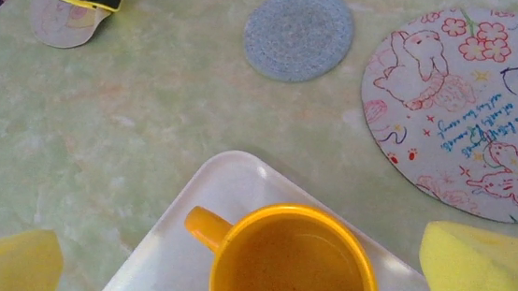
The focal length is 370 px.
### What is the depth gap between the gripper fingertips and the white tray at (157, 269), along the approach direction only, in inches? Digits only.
5.4

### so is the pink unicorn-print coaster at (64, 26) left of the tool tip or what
Yes

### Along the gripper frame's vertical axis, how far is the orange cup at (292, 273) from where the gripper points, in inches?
down by 5.8

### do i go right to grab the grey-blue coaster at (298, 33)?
Yes

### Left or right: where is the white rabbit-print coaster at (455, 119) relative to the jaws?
right

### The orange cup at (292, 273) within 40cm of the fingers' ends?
Yes

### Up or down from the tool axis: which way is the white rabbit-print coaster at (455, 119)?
down

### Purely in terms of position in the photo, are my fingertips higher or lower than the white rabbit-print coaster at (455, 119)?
Lower

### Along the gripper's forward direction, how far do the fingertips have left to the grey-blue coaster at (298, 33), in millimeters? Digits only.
275

